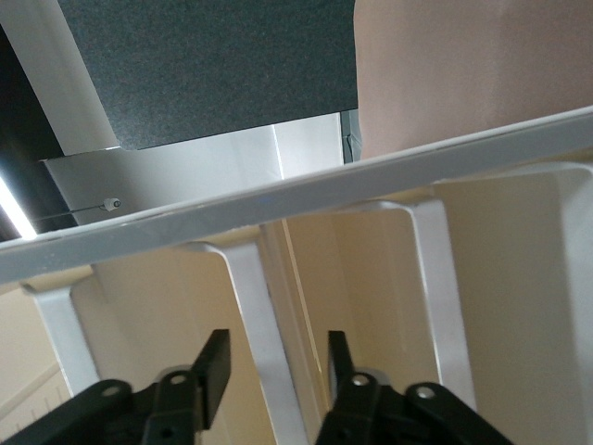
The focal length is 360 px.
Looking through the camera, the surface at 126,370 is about 14.5 centimetres away.
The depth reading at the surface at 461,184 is 19.2 centimetres.
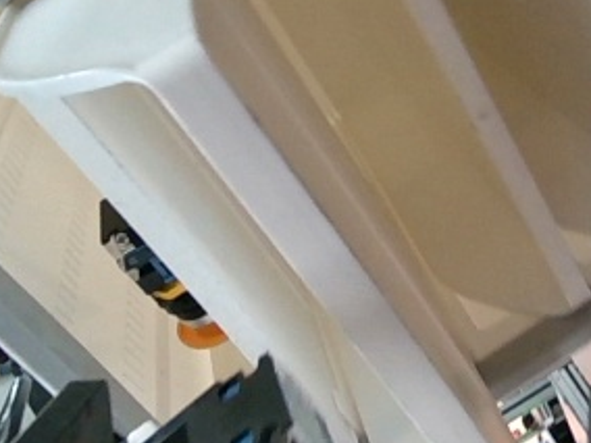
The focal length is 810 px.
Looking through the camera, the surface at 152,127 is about 30.9 centimetres away.
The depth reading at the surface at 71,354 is 34.2 centimetres.
